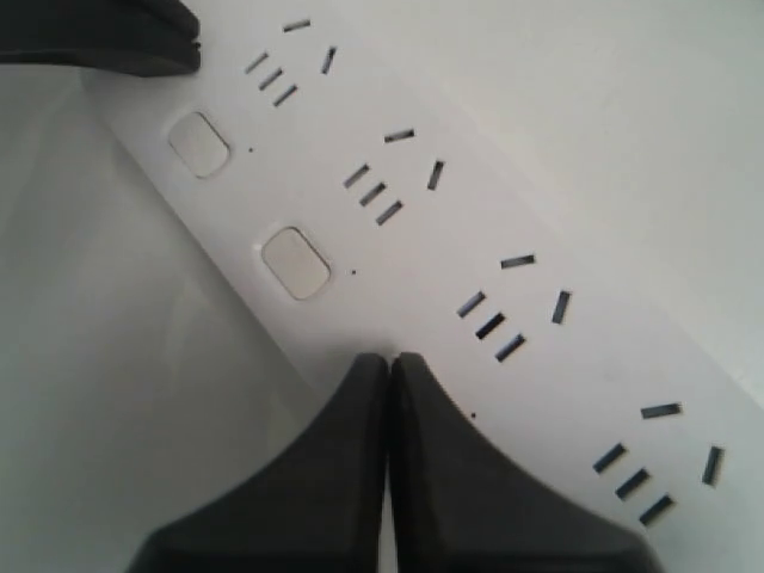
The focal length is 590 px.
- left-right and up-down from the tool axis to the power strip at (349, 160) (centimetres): left: 1; up: 5
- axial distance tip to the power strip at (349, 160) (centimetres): 4
